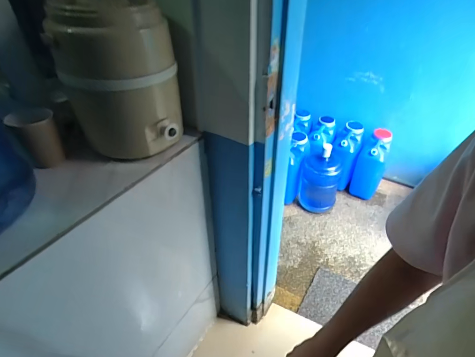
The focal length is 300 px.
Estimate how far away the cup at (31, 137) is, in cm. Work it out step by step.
Opposite edges: (26, 107), (44, 168)
True span ~ 12.6 cm
Span in pixels = sqrt((44 - 26)**2 + (168 - 107)**2) = 64 px
Distance = focal length * true span / span in pixels = 300 * 12.6 / 64 = 59.1 cm
